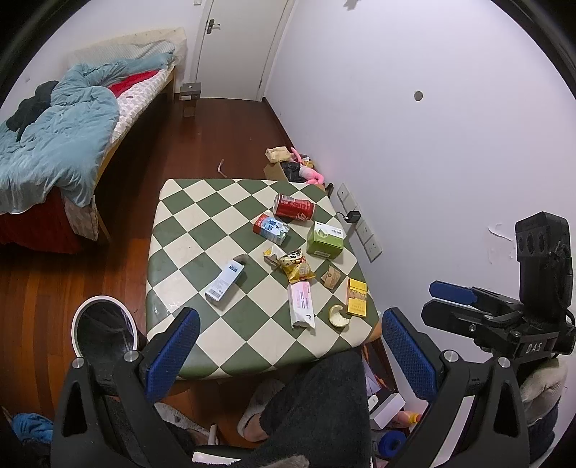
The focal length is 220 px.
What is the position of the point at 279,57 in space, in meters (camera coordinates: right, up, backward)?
(-0.121, 2.104, -1.822)

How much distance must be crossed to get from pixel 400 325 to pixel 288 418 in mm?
423

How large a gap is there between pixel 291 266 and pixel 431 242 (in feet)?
1.757

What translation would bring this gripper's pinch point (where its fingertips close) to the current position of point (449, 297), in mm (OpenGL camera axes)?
(174, -23, -60)

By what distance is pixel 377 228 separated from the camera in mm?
936

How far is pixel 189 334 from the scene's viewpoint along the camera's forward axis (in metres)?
0.096

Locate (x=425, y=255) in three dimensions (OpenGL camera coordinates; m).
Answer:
(0.502, -0.043, -0.704)

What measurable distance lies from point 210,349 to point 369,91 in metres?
1.198

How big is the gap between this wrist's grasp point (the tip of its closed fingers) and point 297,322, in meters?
0.352

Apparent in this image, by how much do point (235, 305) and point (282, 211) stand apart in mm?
292

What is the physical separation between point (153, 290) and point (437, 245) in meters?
0.864

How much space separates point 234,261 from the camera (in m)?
0.493

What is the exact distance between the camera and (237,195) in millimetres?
656

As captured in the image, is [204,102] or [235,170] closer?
[235,170]

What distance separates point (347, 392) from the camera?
37.4 cm

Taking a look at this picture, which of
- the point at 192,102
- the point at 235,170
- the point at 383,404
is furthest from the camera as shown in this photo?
the point at 192,102

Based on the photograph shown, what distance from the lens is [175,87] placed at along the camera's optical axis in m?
1.828

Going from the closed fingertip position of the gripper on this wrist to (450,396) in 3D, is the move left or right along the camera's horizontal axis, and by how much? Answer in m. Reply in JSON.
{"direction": "right", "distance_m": 0.055}

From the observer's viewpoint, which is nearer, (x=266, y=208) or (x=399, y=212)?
(x=266, y=208)

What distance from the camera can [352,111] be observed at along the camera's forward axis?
0.983 m

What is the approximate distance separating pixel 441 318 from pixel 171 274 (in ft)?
1.650

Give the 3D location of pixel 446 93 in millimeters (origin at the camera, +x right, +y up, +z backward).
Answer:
(558, 534, -492)

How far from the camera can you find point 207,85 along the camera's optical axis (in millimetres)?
1969

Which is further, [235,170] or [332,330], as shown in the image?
[235,170]

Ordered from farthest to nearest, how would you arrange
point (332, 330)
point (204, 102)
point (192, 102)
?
1. point (204, 102)
2. point (192, 102)
3. point (332, 330)

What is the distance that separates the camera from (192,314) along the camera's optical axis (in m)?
0.103

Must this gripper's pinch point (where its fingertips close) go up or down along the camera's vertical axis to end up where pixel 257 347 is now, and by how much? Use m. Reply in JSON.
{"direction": "down", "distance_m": 0.181}
